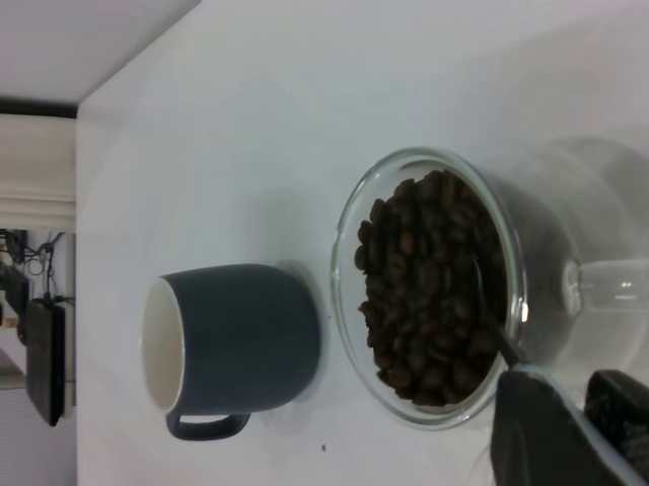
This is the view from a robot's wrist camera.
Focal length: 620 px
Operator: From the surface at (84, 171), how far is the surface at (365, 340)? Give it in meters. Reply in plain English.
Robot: From the surface at (84, 171) to the surface at (365, 340) it is 0.765 meters.
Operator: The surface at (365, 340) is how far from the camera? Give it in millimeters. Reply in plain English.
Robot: In this image, the depth of the surface at (365, 340) is roughly 223 millimeters.
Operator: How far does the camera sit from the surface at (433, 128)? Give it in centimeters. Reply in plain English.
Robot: The surface at (433, 128) appears at a camera distance of 29.6 centimeters.
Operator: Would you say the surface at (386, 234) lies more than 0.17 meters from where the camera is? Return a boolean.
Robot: true
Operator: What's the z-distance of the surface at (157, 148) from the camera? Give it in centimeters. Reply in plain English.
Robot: Looking through the camera, the surface at (157, 148) is about 63.0 centimeters away.
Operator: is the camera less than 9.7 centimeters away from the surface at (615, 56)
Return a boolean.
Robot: false
